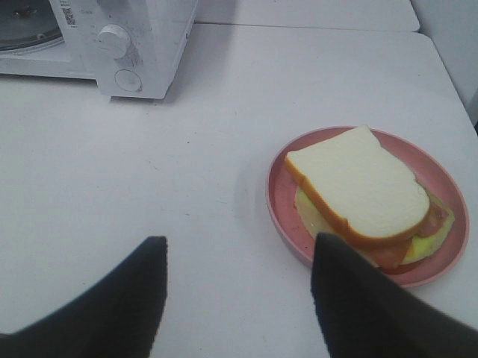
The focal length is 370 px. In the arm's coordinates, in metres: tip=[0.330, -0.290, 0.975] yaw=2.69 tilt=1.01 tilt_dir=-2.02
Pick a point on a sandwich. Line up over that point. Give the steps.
Sandwich: pixel (358, 190)
Where the gripper would land: below the image
Gap right in the image: about 0.120 m
Gap up in the image: about 0.151 m
Image right, in the arm's axes = (cos(yaw), sin(yaw)) = (cos(2.69), sin(2.69)) = (-0.900, 0.436)
Image up, in the arm's axes = (-sin(yaw), cos(yaw)) = (-0.436, -0.900)
Move = gap right * image right + gap up * image up = 0.120 * (-0.900, 0.436) + 0.151 * (-0.436, -0.900) = (-0.174, -0.084) m
Goal = tip + move = (0.330, -0.290) + (-0.174, -0.084) = (0.156, -0.374) m
Length of the move = sqrt((-0.174)^2 + (-0.084)^2) = 0.193 m
Lined up before moving (within 0.02 m)? 0.193 >= 0.02, so no
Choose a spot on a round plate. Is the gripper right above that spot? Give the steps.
Round plate: pixel (448, 187)
Where the gripper would land: below the image
Gap right in the image: about 0.232 m
Gap up in the image: about 0.177 m
Image right, in the arm's axes = (cos(yaw), sin(yaw)) = (cos(2.69), sin(2.69)) = (-0.900, 0.436)
Image up, in the arm's axes = (-sin(yaw), cos(yaw)) = (-0.436, -0.900)
Move = gap right * image right + gap up * image up = 0.232 * (-0.900, 0.436) + 0.177 * (-0.436, -0.900) = (-0.286, -0.058) m
Goal = tip + move = (0.330, -0.290) + (-0.286, -0.058) = (0.044, -0.348) m
Length of the move = sqrt((-0.286)^2 + (-0.058)^2) = 0.292 m
Lined up (within 0.02 m)? 0.292 >= 0.02, so no
